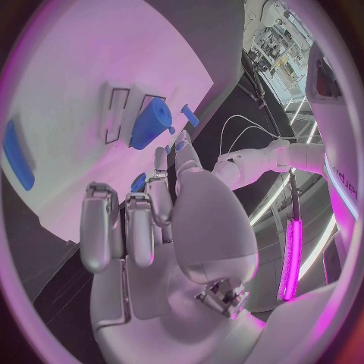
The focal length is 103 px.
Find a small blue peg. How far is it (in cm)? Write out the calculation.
Position in the image: (190, 115)
Opposite edges: (183, 107), (197, 125)
Size in the image = √((197 - 183)² + (125 - 107)²) = 23 px
Actual size ≈ 4.6 cm
Distance from the camera = focal length × actual size / size in the image = 103 × 4.6 / 23 = 20.6 cm
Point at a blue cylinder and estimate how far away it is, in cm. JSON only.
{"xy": [151, 123], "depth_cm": 10.3}
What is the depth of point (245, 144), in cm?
62.0
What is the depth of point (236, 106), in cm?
54.8
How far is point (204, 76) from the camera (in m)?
0.179
